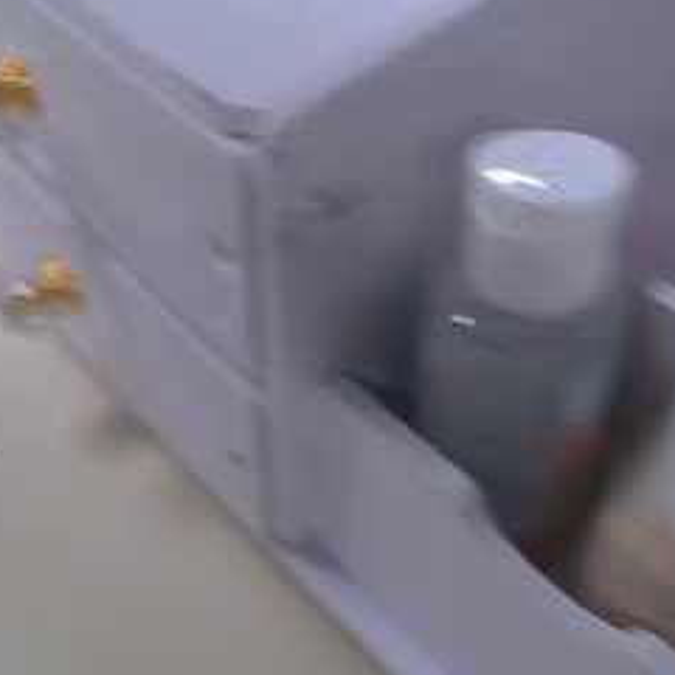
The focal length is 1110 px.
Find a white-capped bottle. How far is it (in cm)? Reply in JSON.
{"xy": [527, 319], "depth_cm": 16.9}
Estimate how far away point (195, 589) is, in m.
0.24
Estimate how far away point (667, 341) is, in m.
0.17
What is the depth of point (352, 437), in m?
0.20
